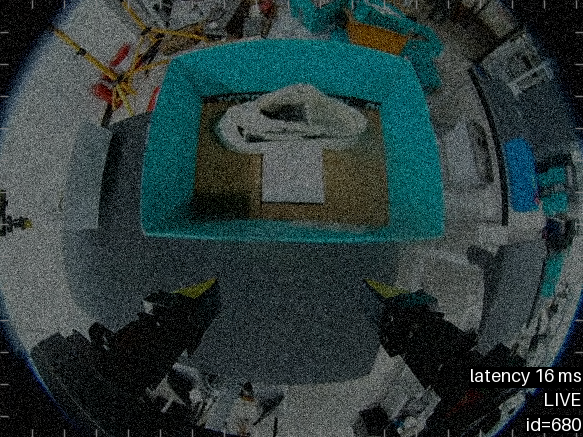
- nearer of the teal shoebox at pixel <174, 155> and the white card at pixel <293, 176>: The teal shoebox
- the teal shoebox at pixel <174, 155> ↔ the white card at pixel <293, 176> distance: 217 millimeters
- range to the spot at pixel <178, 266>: 350 millimeters
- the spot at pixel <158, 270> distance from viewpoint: 348 millimeters
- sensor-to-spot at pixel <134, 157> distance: 348 millimeters
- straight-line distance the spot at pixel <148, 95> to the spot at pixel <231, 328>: 1834 millimeters
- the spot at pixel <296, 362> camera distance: 351 millimeters
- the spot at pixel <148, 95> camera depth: 1057 millimeters
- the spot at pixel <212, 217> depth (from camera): 347 millimeters
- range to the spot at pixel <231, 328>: 349 millimeters
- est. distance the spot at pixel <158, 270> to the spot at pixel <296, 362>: 379 millimeters
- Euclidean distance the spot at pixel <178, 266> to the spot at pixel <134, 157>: 300 millimeters
